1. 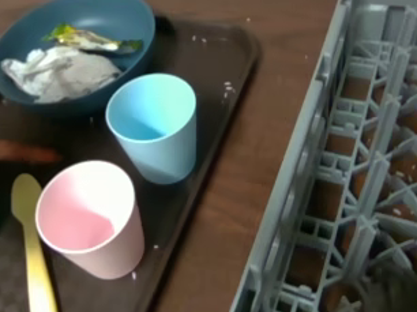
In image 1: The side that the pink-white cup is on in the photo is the left.
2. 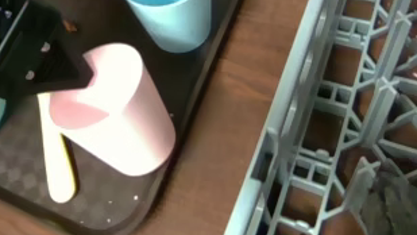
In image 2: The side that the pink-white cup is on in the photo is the left.
